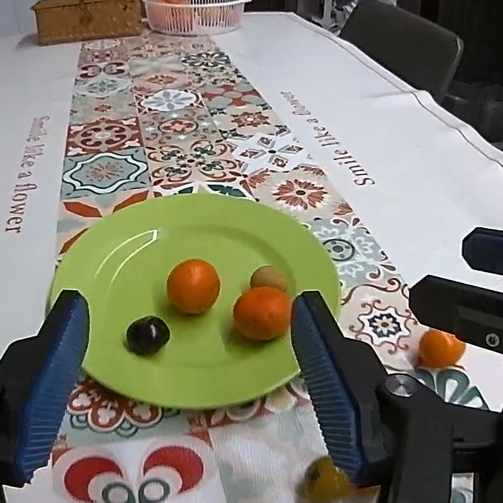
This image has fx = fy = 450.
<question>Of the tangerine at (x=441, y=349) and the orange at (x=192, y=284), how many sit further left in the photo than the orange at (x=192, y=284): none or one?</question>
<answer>none</answer>
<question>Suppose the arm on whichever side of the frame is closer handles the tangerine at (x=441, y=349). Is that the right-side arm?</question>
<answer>yes</answer>
